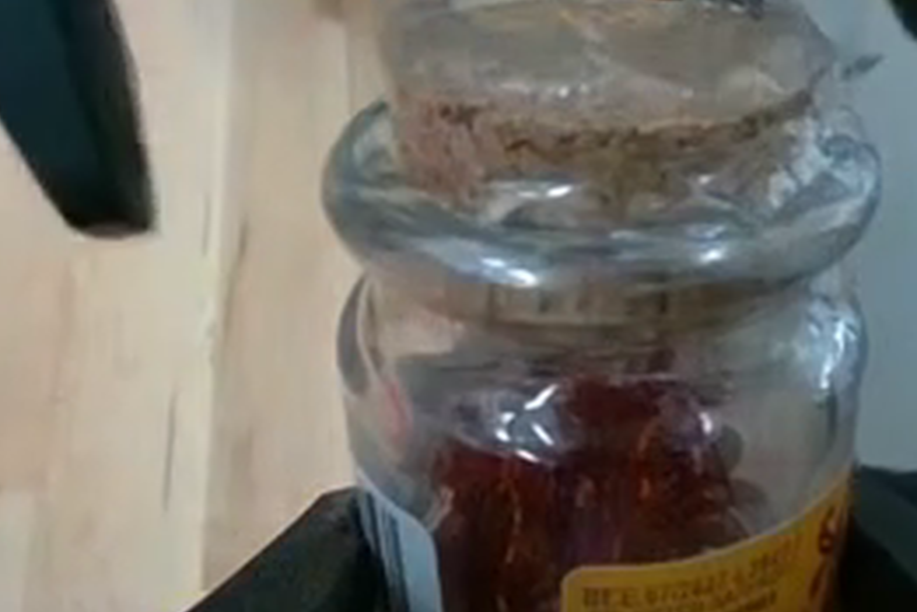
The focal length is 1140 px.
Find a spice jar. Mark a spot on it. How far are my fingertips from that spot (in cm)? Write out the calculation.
Where the fingertips would meet: pixel (583, 533), depth ≈ 11.0 cm
Spice jar: pixel (596, 190), depth ≈ 6.8 cm
Ahead = object depth - fingertip depth = 6.8 - 11.0 = -4.2 cm
Right of the fingertips ≈ -0.3 cm
Down from the fingertips ≈ -2.8 cm
Total distance = sqrt(ahead^2 + right^2 + down^2) = sqrt((-4.2)^2 + (-0.3)^2 + (-2.8)^2) = 5.1 cm
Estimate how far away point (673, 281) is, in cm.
6.8
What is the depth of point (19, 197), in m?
0.351
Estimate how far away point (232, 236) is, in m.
0.375
